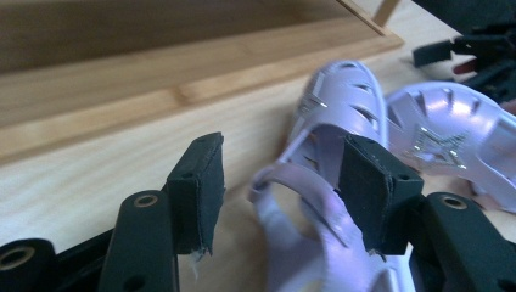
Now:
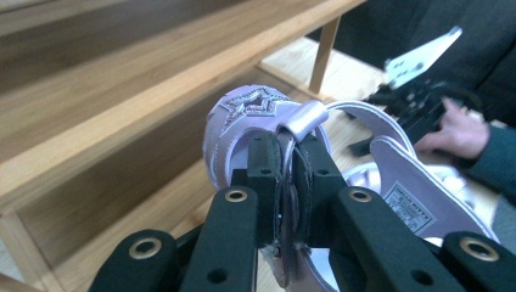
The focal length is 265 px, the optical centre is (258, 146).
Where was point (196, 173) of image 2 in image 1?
[202, 49]
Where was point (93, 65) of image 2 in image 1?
out of view
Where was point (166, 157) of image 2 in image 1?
[170, 22]
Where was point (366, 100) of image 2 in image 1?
[450, 42]
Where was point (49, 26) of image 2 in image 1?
out of view
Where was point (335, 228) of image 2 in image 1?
on the gripper
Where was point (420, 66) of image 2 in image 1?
out of view
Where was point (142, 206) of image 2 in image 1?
[117, 58]
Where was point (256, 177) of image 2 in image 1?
on the gripper
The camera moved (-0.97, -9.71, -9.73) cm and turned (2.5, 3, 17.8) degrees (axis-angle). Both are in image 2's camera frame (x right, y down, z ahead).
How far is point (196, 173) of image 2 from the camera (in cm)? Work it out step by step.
Match in image 1: (202, 49)
Lens distortion: small
Without the rotation = (202, 49) rotated by (-2.5, -3, -17.8) degrees = (163, 84)
Parallax in y = 84 - 173 = -89 px
Pixels from centre = 84 - 146 = -62 px
Depth = (focal length * move down - pixels from centre * move ahead) / parallax = (265 * (-9.71) - (-62) * (-9.73)) / (-89) = (-2573.15 - 603.26) / (-89) = -3176.41 / (-89) = 35.7 cm
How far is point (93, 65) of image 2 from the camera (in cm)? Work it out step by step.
Match in image 1: out of view, so can't triangulate
Depth ≈ 19.0 cm
